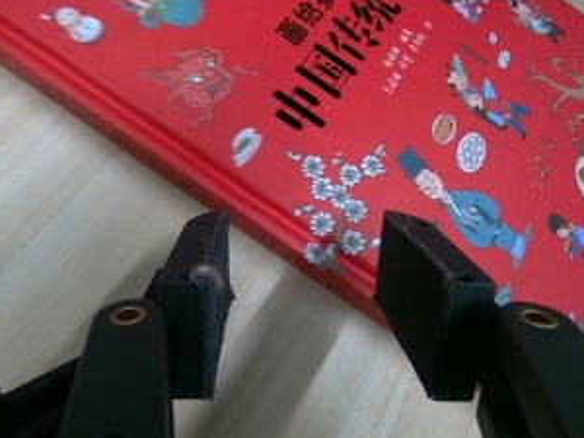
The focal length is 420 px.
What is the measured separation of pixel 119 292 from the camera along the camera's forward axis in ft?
0.35

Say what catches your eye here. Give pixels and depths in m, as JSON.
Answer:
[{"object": "book", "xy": [442, 82], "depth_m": 0.153}]

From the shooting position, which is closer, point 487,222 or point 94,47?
point 94,47

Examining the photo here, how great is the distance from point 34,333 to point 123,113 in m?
0.06

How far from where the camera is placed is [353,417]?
114mm

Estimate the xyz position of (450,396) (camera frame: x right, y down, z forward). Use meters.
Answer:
(0.028, 0.031, 0.076)

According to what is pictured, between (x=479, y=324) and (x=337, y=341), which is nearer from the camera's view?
(x=479, y=324)

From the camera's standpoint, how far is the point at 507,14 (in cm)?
17.7

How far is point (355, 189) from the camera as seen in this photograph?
0.417 feet

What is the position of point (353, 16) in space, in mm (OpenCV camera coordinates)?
(22, -72, 151)

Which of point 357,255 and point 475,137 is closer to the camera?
point 357,255

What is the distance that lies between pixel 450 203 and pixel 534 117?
0.186 ft

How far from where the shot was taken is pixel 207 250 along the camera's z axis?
0.251ft

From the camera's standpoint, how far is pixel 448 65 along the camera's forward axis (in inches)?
6.18

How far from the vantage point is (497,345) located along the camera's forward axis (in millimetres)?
68

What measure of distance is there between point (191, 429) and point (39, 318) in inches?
1.81

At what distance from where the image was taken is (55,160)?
11.3cm

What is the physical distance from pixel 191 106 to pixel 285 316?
6.5 cm
